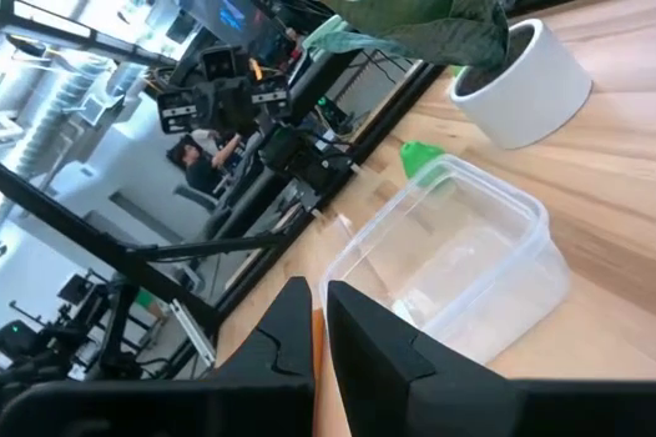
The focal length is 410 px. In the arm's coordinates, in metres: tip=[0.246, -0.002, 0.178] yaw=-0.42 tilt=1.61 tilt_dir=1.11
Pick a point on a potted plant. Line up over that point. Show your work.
Potted plant: at (520, 88)
Spot straight below the gripper: below the picture
Gap right in the picture ≈ 0.179 m
Gap up in the picture ≈ 0.269 m
Picture right, in the arm's axes = (cos(yaw), sin(yaw)) = (cos(-0.42), sin(-0.42)) = (0.913, -0.408)
Picture up, in the arm's axes = (-sin(yaw), cos(yaw)) = (0.408, 0.913)
Move = gap right × picture right + gap up × picture up = 0.179 × (0.913, -0.408) + 0.269 × (0.408, 0.913) = (0.273, 0.173) m
New position = tip + move = (0.246, -0.002) + (0.273, 0.173) = (0.519, 0.171) m
Distance to move = √(0.273² + 0.173²) = 0.323 m
Lined up already (within 0.02 m)? 0.323 ≥ 0.02, so no
